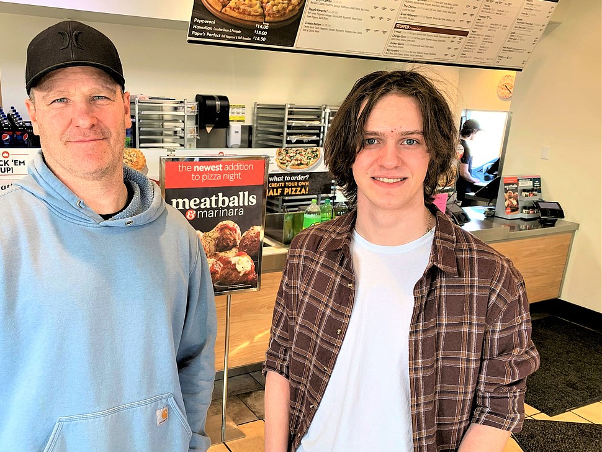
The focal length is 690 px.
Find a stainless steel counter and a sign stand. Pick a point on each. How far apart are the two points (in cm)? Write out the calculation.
Stainless steel counter: at (473, 226), depth ≈ 389.9 cm
Sign stand: at (221, 235), depth ≈ 247.3 cm
Difference in the image plane ≈ 138.0 cm
Depth difference = 389.9 - 247.3 = 142.6 cm
Straight-line distance = √(difference in the image plane² + depth difference²) = √(138.0² + 142.6²) = 198.4 cm
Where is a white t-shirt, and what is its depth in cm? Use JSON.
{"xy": [370, 396], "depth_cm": 166.5}
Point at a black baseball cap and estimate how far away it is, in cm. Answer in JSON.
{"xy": [71, 52], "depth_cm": 158.2}
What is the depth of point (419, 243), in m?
1.69
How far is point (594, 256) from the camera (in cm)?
409.9
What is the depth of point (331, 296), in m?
1.73
